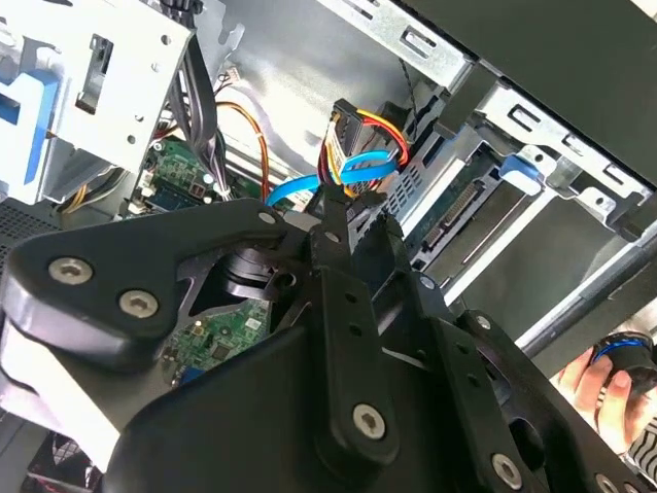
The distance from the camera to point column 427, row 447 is 7.2cm.
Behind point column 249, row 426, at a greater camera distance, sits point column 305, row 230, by 6.1cm.
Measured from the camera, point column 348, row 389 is 6.6cm away.
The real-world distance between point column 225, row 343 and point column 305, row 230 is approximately 32.6cm.
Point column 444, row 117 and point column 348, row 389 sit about 11.0cm from each other.
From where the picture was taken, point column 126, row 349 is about 6.2cm away.
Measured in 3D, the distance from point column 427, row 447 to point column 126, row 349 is 5.3cm.
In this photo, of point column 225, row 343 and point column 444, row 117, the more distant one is point column 225, row 343.
